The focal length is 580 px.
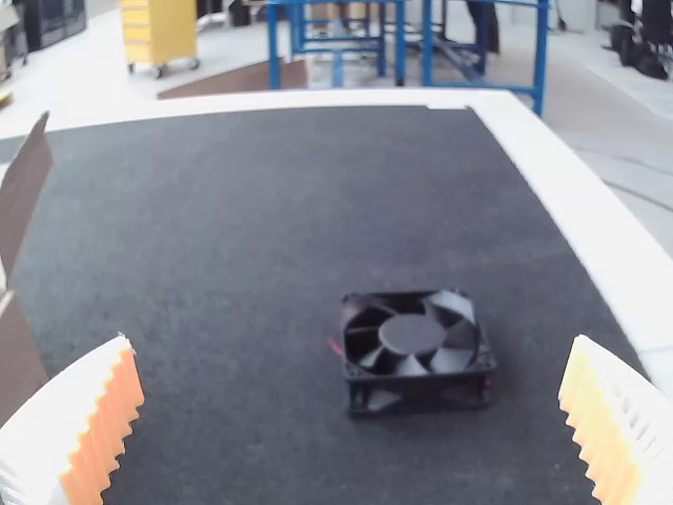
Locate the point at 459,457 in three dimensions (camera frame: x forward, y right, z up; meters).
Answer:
(0.321, 0.068, -0.114)

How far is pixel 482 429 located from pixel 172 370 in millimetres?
214

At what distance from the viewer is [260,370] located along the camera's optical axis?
0.39 meters

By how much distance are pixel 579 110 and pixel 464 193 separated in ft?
12.62

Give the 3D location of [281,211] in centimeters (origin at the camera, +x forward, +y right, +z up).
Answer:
(59.9, -6.6, 5.5)

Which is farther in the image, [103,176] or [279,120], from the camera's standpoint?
[279,120]

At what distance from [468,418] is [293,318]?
0.16 meters

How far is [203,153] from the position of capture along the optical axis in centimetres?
76.0

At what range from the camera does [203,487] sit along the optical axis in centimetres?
30.1

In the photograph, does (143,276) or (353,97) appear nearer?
(143,276)

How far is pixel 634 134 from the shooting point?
355.6 centimetres

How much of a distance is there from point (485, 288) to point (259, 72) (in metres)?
3.07

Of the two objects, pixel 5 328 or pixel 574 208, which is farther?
pixel 574 208

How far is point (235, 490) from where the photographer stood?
301 millimetres

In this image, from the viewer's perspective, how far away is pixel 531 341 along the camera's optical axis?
1.350ft

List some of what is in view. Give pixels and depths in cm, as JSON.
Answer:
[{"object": "cooling fan", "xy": [415, 348], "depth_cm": 36.1}]

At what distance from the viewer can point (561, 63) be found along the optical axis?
556.5 cm

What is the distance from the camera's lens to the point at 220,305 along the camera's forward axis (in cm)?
45.7
